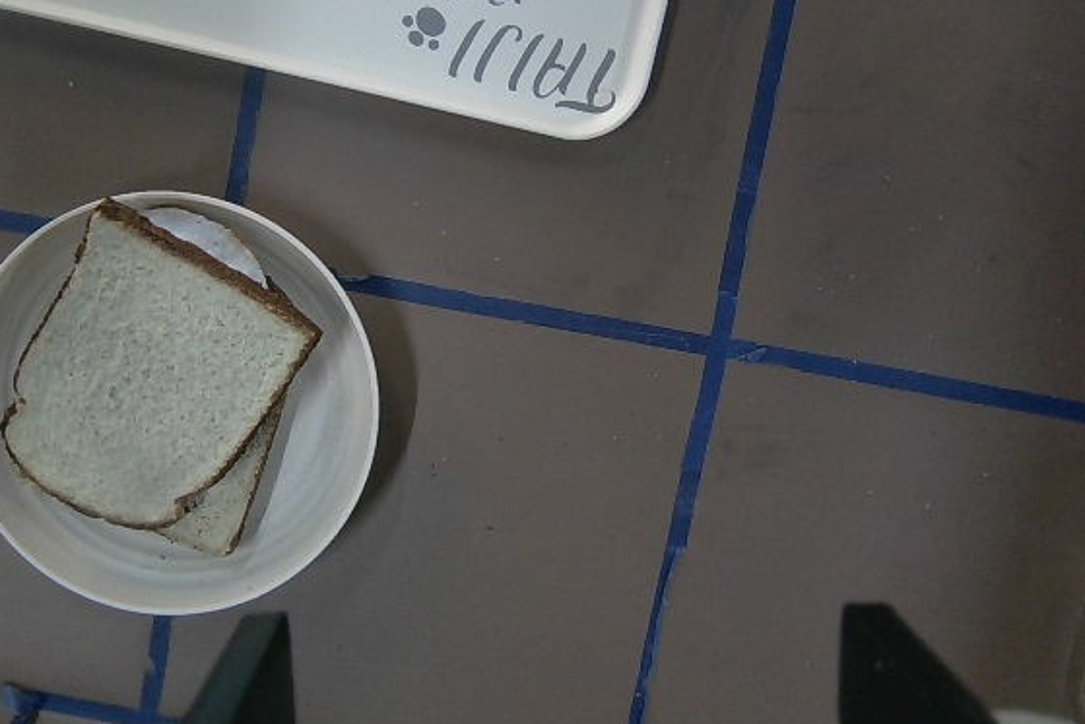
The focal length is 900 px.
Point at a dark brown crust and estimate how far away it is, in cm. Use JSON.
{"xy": [276, 301], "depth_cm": 39.9}
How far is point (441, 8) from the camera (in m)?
0.43
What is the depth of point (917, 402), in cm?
44.3
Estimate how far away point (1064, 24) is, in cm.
43.0
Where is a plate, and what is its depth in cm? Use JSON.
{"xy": [129, 569], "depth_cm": 43.7}
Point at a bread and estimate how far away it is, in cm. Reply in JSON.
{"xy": [160, 362], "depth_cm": 40.1}
